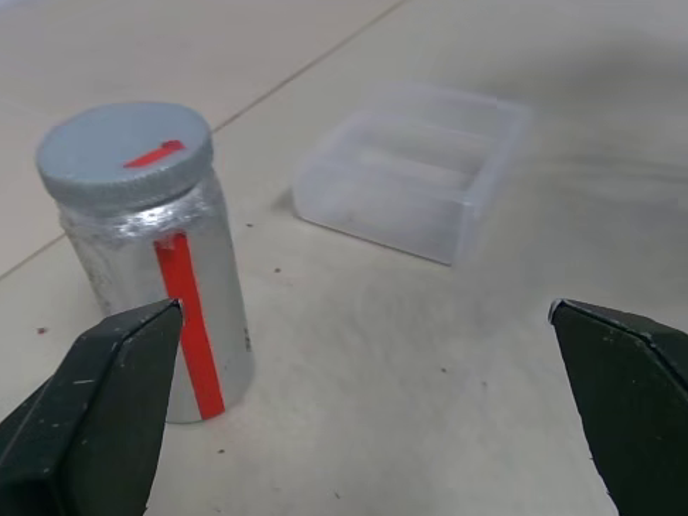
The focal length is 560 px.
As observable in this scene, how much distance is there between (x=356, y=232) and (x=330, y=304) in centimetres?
4.9

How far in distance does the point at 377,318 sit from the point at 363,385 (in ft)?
0.12

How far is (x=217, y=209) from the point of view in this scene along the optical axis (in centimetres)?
17.2

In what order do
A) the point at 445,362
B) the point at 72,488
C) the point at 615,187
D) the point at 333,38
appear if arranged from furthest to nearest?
the point at 333,38, the point at 615,187, the point at 445,362, the point at 72,488

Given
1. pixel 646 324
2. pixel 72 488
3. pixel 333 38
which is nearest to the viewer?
pixel 72 488

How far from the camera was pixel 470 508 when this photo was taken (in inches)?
7.18

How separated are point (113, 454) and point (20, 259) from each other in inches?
9.65

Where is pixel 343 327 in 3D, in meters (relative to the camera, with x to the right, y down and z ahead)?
(0.000, 0.030, 0.243)

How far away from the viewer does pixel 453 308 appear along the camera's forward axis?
0.25 metres

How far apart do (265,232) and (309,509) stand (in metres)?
0.15

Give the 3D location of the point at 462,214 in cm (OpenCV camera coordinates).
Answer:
(5.4, -2.0, 26.3)

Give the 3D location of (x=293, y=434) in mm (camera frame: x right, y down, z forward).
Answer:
(-19, 65, 202)

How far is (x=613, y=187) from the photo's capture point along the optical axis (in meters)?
0.33

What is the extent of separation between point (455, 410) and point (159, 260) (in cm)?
12.2

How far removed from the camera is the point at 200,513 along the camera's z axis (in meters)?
0.18

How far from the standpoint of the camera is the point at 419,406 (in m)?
0.21

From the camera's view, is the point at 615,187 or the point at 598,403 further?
the point at 615,187

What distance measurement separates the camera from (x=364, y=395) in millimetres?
216

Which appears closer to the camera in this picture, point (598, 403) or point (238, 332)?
point (598, 403)

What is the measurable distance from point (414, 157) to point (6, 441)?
1.005 ft

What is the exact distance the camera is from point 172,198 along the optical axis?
0.512ft

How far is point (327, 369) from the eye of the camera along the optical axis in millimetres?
225

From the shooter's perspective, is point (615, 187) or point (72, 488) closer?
point (72, 488)
